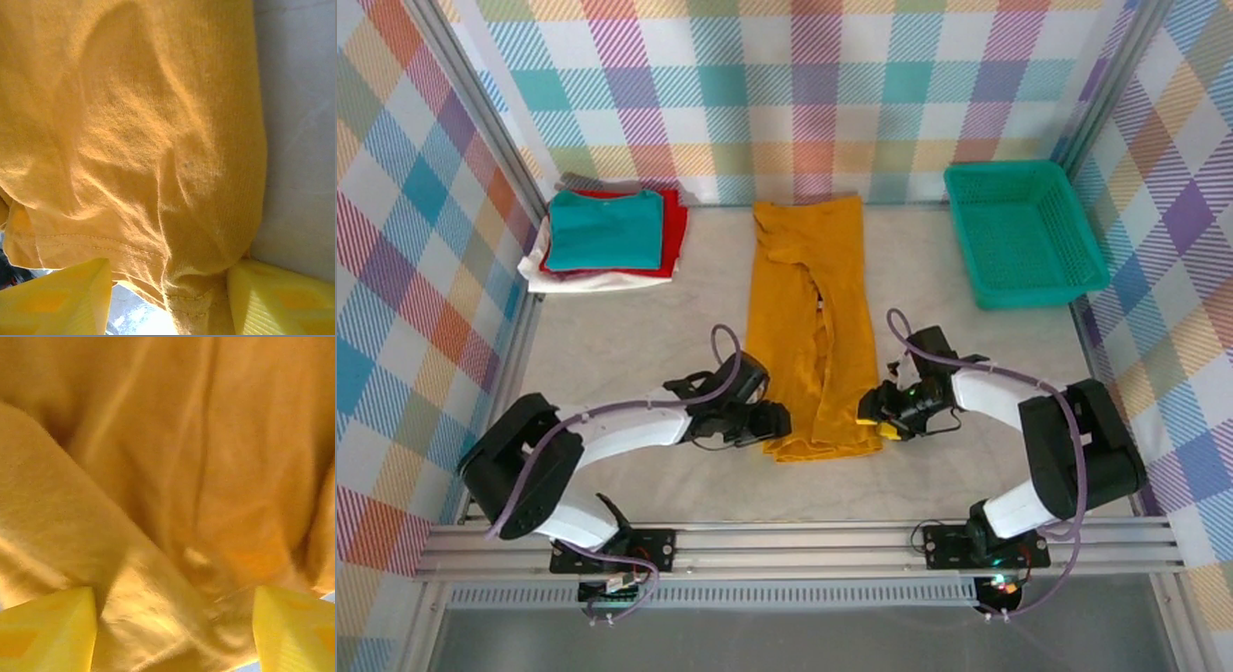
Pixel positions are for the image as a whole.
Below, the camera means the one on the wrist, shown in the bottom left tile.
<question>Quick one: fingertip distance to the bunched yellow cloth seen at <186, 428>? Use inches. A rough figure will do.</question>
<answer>2 in</answer>
